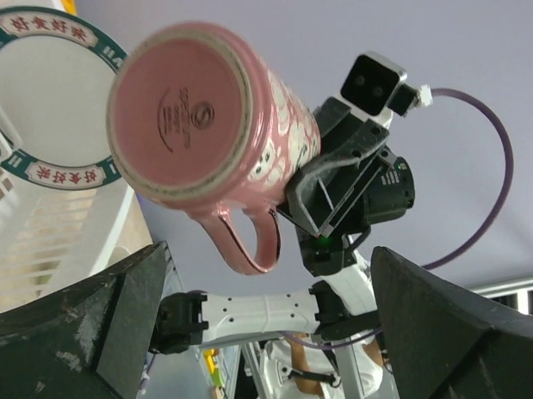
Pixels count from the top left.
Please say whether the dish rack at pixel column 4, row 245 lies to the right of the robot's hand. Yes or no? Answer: No.
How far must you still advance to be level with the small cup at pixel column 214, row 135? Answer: 4.8 centimeters.
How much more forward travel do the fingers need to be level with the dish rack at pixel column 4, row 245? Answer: 15.4 centimeters.
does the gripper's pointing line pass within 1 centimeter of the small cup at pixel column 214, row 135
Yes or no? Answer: No.
